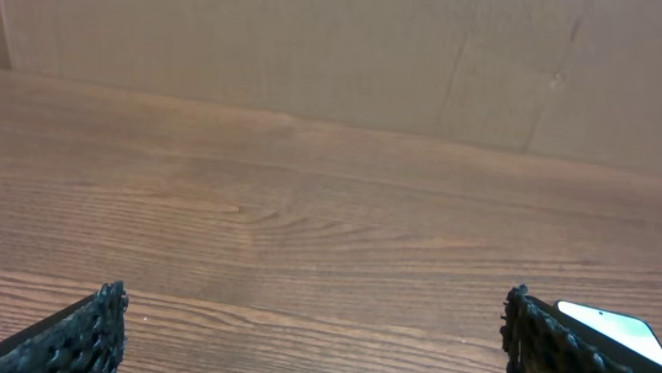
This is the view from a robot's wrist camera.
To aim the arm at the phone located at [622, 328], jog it 24.6 cm right and 18.3 cm down.
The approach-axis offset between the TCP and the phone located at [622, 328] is 16.1 cm.
